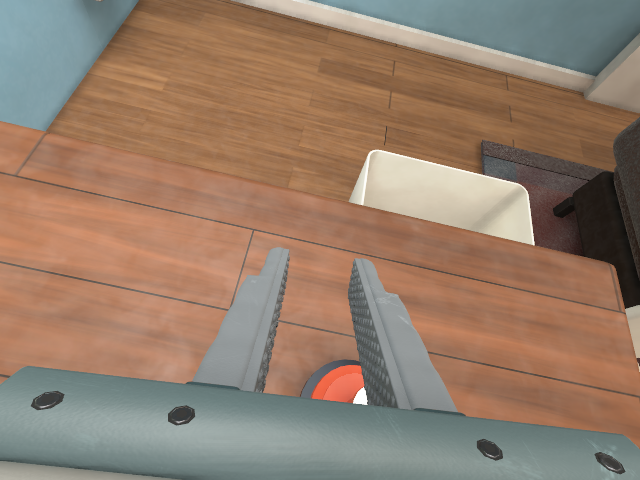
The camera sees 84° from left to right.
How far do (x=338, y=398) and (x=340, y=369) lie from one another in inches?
1.27

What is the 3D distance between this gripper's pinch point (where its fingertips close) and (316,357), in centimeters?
27.1

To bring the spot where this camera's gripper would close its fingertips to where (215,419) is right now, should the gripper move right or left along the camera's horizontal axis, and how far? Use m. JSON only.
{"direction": "left", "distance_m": 0.019}

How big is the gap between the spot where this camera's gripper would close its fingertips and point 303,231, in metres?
0.316

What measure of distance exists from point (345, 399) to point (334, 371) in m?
0.032

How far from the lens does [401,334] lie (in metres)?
0.127

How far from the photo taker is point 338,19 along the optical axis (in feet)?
6.788

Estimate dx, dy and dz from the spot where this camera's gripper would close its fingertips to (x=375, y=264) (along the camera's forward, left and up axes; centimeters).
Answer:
(30.8, -8.0, -1.6)

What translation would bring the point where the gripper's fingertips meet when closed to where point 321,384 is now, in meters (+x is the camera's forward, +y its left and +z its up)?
(0.182, -0.002, -0.139)

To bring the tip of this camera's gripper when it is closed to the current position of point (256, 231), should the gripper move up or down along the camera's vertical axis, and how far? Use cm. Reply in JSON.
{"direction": "up", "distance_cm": 3.1}

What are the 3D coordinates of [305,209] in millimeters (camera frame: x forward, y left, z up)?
(538, 22, 46)

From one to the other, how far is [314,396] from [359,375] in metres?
0.053

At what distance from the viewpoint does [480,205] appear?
134.5 cm

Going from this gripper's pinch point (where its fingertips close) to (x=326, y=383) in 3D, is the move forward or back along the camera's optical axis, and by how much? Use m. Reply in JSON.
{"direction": "forward", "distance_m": 0.181}

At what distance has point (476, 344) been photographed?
48.6cm

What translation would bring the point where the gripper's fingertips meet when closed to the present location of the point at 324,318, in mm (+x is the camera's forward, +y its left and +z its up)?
(262, -6, -84)

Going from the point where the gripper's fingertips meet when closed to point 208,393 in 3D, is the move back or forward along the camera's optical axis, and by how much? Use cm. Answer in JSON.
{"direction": "back", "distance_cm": 13.5}

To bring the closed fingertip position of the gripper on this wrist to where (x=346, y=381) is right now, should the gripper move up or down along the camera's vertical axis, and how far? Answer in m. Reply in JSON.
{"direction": "down", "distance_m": 0.134}

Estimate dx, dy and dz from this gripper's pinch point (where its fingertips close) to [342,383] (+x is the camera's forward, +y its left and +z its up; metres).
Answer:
(0.177, -0.025, -0.135)

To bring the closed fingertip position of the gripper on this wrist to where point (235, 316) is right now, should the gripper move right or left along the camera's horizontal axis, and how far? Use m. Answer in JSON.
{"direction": "left", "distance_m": 0.029}
